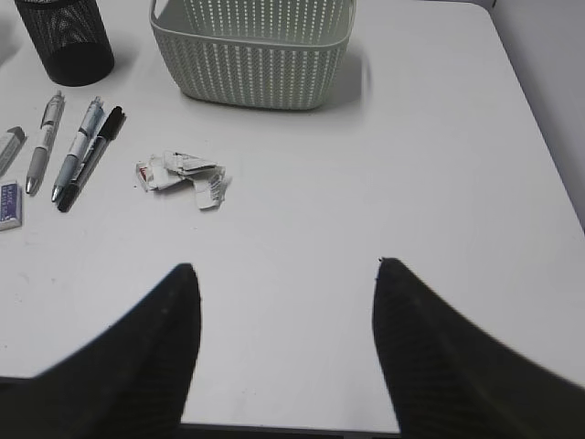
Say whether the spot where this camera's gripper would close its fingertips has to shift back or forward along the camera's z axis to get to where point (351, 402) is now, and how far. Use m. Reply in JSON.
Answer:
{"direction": "forward", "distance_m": 0.197}

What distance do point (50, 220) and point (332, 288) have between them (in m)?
0.258

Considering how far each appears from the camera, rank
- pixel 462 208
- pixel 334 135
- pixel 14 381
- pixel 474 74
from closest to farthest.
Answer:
pixel 14 381 < pixel 462 208 < pixel 334 135 < pixel 474 74

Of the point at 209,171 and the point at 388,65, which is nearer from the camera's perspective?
the point at 209,171

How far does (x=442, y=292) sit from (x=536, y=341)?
7.6cm

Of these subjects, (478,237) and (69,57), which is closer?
(478,237)

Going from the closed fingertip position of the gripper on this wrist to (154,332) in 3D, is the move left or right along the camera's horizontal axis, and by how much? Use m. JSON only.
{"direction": "left", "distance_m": 0.025}

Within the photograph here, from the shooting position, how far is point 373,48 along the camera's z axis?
584 millimetres

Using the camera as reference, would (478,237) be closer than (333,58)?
Yes

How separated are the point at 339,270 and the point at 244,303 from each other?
0.085 metres

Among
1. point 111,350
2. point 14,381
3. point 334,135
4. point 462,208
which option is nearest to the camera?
point 111,350

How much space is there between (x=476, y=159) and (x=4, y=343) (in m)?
0.451

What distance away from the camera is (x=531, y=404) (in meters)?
0.062

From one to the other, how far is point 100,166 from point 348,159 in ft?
0.817

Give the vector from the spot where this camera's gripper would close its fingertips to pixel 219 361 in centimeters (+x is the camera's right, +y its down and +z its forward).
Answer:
(-5.4, 9.2, 21.2)

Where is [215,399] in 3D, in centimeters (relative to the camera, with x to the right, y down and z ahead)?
(-5.6, 13.8, 31.7)

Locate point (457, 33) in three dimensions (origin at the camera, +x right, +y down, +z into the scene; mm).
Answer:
(219, -228, 608)

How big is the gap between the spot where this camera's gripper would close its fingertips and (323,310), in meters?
0.247

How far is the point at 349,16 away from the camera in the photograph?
1.588 ft

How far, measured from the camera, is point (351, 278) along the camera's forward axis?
378 mm

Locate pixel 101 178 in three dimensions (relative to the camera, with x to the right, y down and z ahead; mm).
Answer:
(-188, -23, 438)

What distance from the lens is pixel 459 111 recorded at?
51.2 cm

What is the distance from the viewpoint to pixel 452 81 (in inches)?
21.44

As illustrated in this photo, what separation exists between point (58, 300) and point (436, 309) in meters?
0.349

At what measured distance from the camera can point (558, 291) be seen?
1.235 feet

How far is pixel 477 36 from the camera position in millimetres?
604

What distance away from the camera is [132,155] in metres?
0.458
